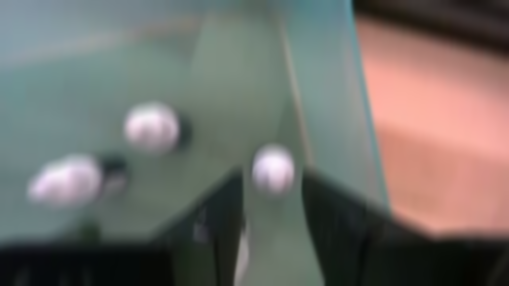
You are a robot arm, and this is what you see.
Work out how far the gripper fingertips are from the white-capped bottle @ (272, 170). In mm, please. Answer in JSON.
{"answer_mm": 13}

